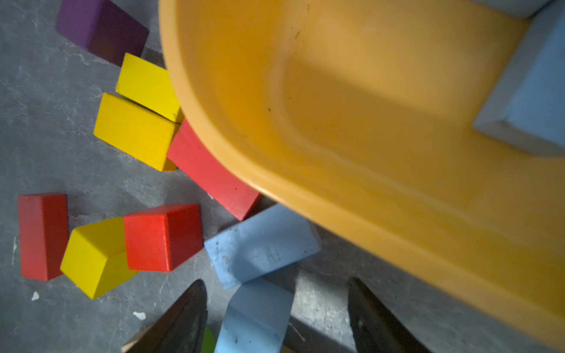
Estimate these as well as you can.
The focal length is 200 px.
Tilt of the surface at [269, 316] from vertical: 3°
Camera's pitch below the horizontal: 77°
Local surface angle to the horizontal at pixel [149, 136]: 1°
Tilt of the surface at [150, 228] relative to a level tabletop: 1°
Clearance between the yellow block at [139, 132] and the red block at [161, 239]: 2.0cm
